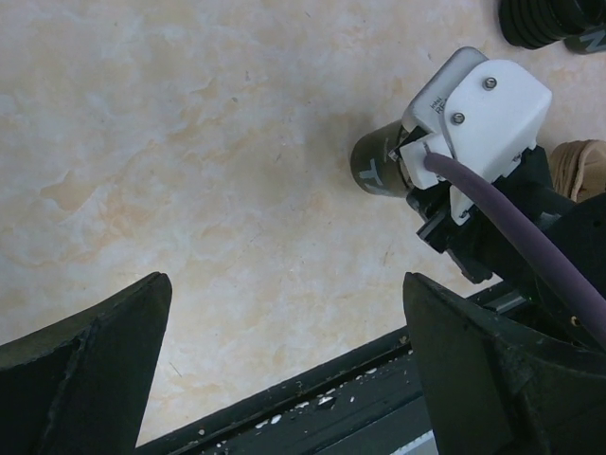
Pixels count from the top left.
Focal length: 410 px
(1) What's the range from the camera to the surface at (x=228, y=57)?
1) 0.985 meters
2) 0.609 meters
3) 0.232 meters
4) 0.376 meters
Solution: 4)
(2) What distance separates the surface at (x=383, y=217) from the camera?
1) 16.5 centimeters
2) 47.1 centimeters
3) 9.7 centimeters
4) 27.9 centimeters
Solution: 2)
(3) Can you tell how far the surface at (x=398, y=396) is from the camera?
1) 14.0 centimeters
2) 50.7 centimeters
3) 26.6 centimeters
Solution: 2)
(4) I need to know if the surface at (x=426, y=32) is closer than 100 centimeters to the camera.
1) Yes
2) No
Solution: 1)
